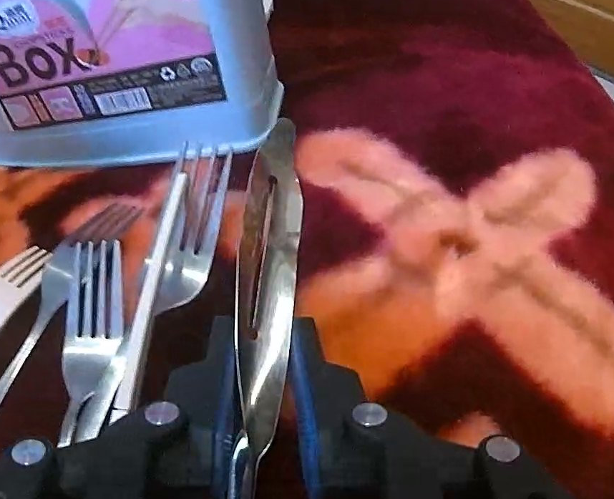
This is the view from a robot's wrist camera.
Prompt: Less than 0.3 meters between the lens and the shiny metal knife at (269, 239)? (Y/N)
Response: Y

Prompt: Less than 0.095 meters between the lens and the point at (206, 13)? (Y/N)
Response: N

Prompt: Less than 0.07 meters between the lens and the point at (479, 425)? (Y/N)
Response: N

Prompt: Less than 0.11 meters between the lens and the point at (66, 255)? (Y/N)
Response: N

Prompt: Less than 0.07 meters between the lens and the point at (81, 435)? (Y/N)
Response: N

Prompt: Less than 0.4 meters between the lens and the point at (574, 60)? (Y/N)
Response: Y

